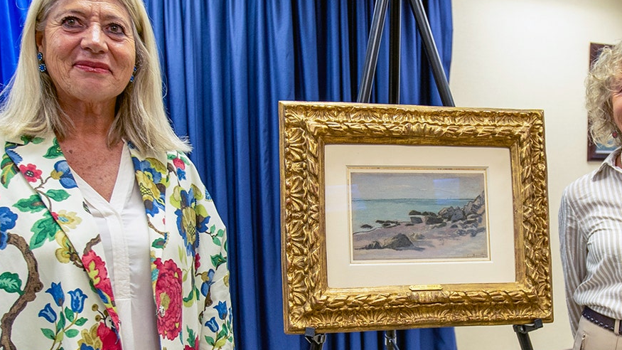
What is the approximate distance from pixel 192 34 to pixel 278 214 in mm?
990

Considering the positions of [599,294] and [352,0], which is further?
[352,0]

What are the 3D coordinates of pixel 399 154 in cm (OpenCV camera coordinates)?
(25, -6, 148)

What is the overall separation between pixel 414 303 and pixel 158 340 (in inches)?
26.0

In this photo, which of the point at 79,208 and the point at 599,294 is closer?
the point at 79,208

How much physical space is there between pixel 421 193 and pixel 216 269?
614 mm

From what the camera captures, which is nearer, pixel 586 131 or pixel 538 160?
pixel 538 160

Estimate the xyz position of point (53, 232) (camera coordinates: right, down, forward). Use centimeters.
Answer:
(-49, 11, 104)

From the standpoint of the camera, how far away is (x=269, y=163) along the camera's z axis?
2.73 meters

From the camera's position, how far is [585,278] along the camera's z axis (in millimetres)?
1563

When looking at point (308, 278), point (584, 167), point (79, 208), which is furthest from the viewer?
point (584, 167)

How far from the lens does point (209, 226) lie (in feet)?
4.26

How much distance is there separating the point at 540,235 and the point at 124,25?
1228mm

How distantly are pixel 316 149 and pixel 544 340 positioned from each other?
282 centimetres

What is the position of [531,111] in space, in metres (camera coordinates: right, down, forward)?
(0.65, -0.19, 1.52)

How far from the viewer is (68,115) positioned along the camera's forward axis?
1.20 m

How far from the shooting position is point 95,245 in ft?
3.50

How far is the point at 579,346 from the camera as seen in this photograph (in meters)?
1.49

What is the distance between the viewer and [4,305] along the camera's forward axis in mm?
1026

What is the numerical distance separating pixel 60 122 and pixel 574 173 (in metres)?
3.32

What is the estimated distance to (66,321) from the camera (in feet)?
3.43

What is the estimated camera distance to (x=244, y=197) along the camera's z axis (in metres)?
2.68

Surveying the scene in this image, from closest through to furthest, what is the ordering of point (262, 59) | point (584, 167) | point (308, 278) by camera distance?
point (308, 278) → point (262, 59) → point (584, 167)
